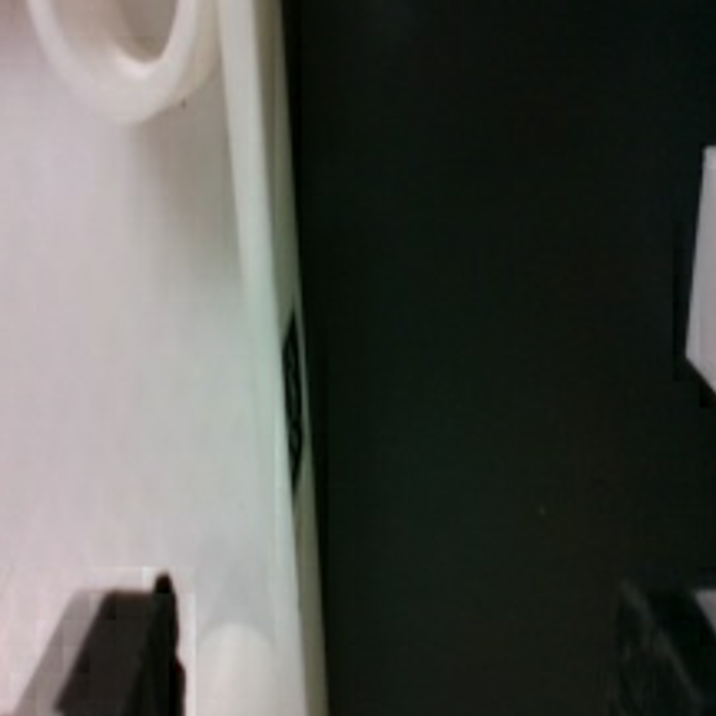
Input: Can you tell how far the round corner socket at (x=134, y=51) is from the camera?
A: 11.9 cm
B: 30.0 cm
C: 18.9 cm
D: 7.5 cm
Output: A
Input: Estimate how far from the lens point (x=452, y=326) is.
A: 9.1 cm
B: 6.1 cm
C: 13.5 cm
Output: C
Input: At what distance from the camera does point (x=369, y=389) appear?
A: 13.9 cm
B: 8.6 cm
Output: A
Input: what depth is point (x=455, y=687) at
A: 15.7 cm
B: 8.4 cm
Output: A
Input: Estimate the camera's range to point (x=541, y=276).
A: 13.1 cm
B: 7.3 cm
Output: A
